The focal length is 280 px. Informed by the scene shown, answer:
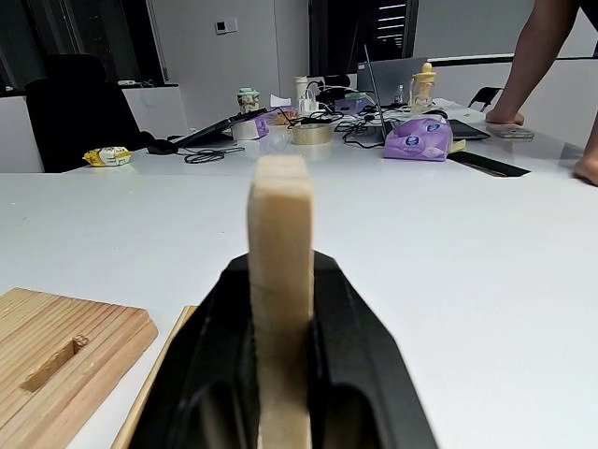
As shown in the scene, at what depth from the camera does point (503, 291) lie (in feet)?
0.645

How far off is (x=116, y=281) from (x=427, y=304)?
0.247m

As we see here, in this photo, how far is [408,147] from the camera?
48.1 cm

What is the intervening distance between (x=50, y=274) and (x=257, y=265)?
0.294 m

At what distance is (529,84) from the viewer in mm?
678

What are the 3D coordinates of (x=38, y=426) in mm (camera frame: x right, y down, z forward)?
(-114, 84, 125)

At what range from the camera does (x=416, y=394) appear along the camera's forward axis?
2.07 inches

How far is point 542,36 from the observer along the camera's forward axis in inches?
24.26

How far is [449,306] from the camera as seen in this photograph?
0.188m

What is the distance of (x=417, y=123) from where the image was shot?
0.483 metres

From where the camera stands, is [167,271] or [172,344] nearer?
[172,344]

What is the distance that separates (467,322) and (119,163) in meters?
0.694

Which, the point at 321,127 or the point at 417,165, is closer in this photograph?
the point at 417,165

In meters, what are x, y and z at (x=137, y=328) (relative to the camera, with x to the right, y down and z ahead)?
(-0.095, 0.055, 0.178)

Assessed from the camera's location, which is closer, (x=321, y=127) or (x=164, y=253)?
(x=164, y=253)

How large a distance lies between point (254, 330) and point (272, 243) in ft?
0.069

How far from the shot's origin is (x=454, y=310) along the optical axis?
0.185 metres

